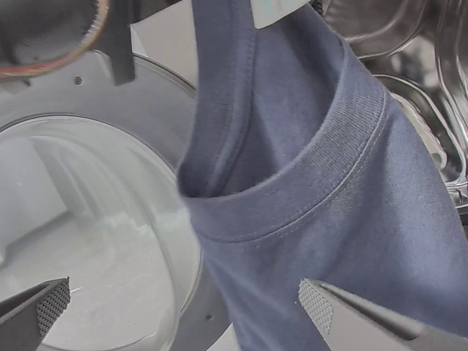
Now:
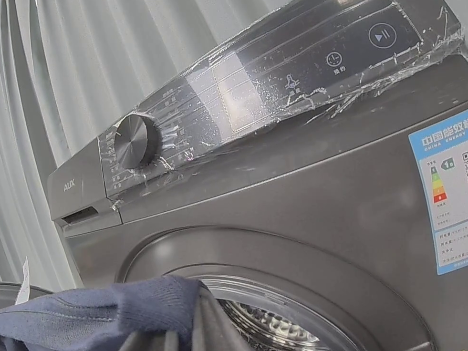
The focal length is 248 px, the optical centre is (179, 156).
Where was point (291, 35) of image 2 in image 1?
out of view
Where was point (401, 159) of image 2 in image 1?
out of view
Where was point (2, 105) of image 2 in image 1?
hidden
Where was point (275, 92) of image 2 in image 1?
out of view
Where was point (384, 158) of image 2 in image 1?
out of view
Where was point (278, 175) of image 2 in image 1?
out of view
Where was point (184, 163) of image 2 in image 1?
out of view
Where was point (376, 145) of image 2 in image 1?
out of view
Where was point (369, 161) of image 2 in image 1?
out of view
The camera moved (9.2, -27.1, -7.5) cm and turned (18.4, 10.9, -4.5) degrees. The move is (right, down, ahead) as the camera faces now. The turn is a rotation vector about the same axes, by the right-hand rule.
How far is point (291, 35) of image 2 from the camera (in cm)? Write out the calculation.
Same point in image 1: out of view, so can't triangulate
Depth ≈ 17.0 cm
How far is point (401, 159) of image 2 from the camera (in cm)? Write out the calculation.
Same point in image 1: out of view, so can't triangulate
Depth ≈ 13.6 cm
